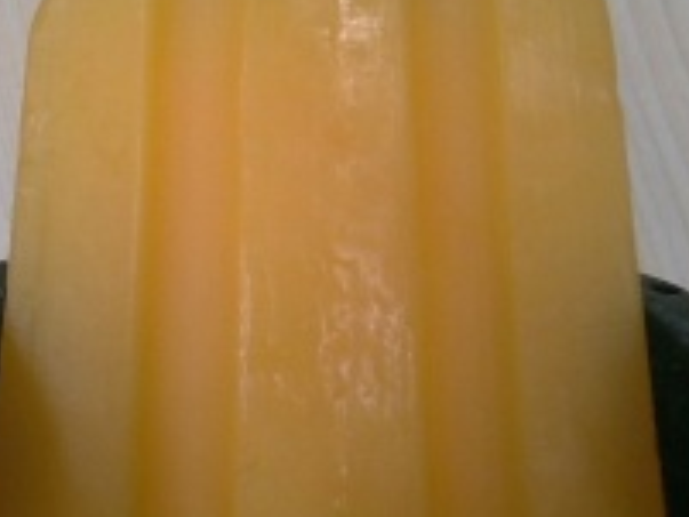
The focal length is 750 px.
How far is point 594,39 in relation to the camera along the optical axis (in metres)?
0.090

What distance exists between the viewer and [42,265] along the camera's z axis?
2.95 inches

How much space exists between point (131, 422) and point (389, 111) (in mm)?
43

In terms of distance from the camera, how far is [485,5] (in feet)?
0.289

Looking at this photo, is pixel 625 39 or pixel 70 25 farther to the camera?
pixel 625 39

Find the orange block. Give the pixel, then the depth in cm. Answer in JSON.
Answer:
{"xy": [330, 299], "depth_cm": 7.7}

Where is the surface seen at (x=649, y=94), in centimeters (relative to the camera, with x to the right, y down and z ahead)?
(8.7, -4.8, 23.1)

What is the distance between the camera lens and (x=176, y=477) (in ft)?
0.240

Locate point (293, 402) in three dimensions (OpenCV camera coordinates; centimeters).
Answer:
(-0.5, 1.4, 7.5)

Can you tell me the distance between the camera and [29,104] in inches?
3.08

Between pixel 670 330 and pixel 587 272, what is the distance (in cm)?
1.0

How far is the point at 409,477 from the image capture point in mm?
76

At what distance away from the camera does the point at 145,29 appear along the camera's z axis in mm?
81

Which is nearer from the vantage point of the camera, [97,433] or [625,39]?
[97,433]

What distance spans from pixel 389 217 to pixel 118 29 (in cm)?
3.7

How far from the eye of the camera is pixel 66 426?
0.072 metres

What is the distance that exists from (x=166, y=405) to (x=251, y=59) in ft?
0.126
